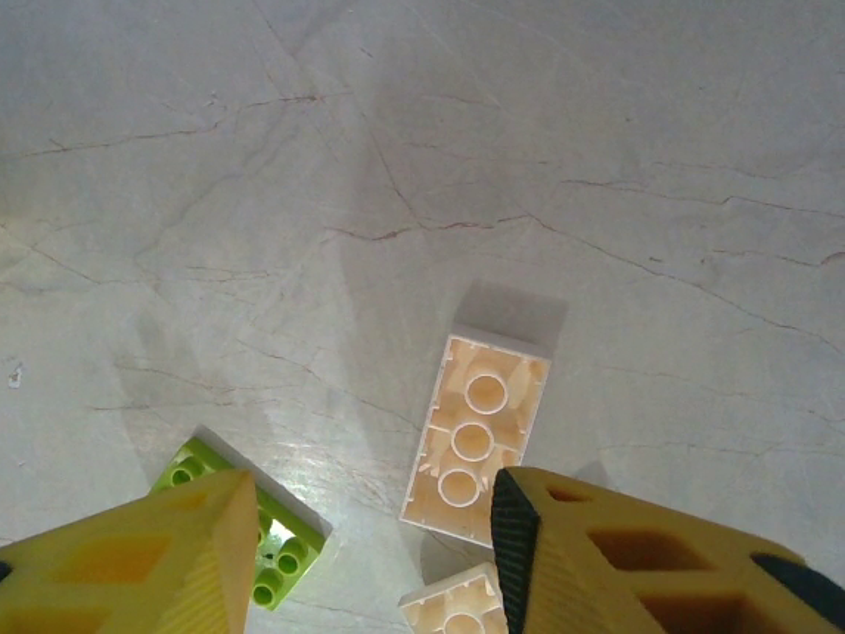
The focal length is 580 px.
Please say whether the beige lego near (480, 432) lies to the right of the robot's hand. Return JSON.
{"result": true}
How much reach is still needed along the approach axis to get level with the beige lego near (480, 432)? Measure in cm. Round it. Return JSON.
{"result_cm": 7}
